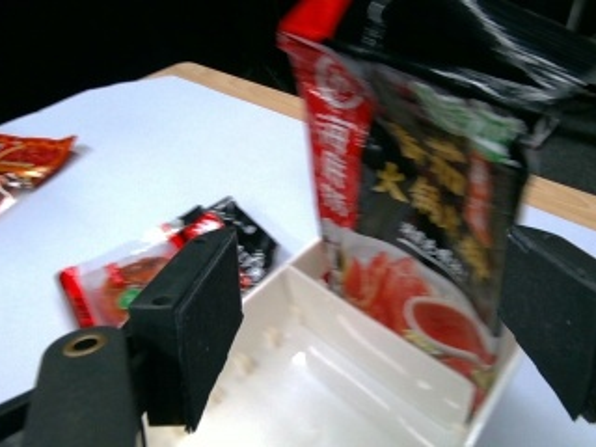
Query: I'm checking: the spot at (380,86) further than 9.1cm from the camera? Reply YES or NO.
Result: YES
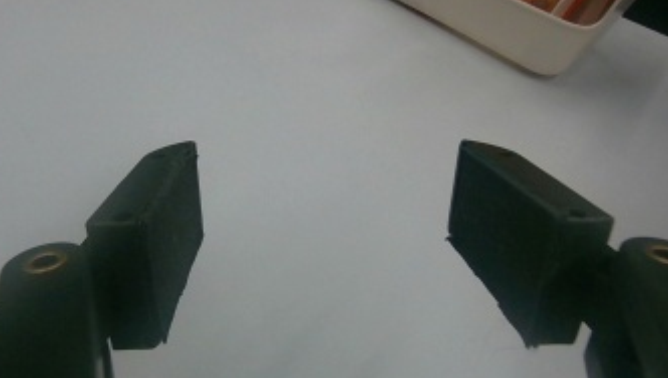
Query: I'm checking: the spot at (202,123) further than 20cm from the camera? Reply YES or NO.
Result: YES
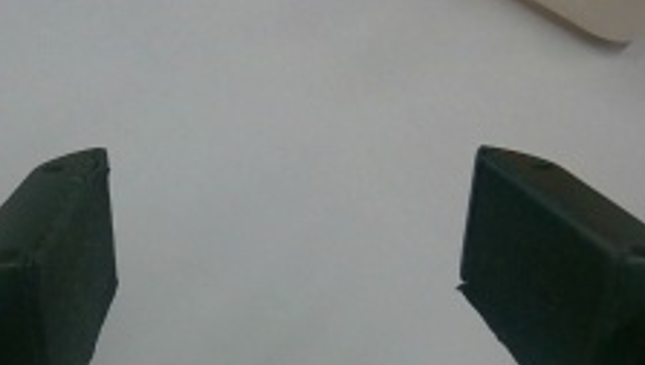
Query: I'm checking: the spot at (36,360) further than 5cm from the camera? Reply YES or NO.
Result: YES
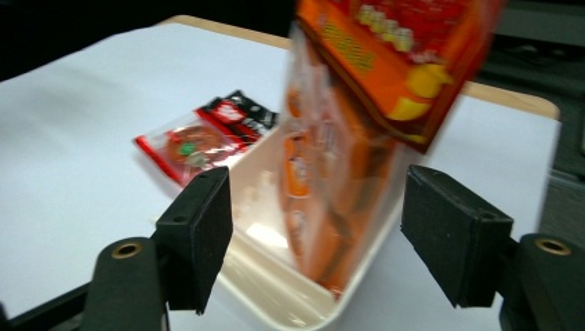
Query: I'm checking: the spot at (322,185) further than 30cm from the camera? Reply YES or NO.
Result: NO
